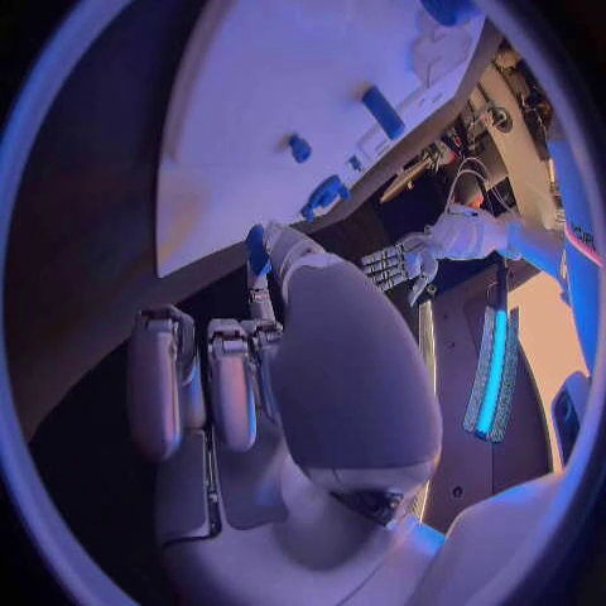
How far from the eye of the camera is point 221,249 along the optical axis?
0.655 feet

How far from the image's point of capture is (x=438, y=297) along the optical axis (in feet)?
7.793

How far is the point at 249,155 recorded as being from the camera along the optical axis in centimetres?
9.3

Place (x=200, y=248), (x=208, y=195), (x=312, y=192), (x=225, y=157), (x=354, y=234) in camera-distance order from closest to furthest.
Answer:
(x=225, y=157), (x=208, y=195), (x=200, y=248), (x=312, y=192), (x=354, y=234)

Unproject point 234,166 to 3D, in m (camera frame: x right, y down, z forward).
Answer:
(-0.043, -0.074, 0.097)

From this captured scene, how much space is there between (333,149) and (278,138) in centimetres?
10.2

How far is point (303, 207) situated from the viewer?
0.895ft

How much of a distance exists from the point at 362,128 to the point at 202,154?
18.0 centimetres

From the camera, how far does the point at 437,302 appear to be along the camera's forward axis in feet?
7.612

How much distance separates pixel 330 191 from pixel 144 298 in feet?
0.929

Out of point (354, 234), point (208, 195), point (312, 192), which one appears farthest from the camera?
point (354, 234)

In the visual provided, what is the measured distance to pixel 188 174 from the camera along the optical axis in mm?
81

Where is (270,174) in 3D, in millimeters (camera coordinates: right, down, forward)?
(-25, -95, 140)

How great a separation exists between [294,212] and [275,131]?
189mm

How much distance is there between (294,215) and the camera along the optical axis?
286mm

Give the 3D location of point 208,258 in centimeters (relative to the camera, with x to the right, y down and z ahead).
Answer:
(-11.8, -4.7, 20.5)

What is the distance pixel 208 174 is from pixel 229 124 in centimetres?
3.9

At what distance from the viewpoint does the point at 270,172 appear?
0.136m

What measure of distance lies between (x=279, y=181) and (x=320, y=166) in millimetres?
61

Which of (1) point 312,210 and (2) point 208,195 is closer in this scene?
(2) point 208,195

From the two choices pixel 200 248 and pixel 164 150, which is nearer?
pixel 164 150

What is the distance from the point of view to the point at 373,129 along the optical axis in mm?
163

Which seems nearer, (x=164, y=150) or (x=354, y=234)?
(x=164, y=150)
